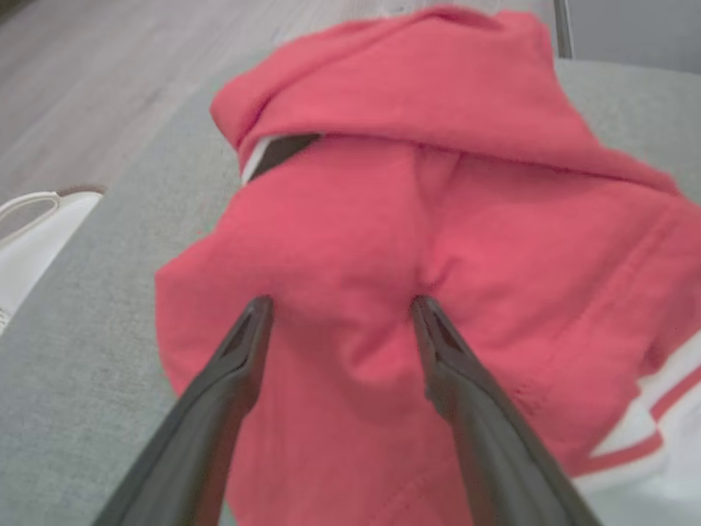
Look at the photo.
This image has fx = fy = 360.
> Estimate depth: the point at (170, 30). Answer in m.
1.098
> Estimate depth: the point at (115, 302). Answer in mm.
154
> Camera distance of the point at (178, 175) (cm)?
19.7
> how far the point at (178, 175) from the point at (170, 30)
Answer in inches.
47.9
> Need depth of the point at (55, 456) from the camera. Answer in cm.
11.9
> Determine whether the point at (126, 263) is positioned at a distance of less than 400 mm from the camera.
Yes
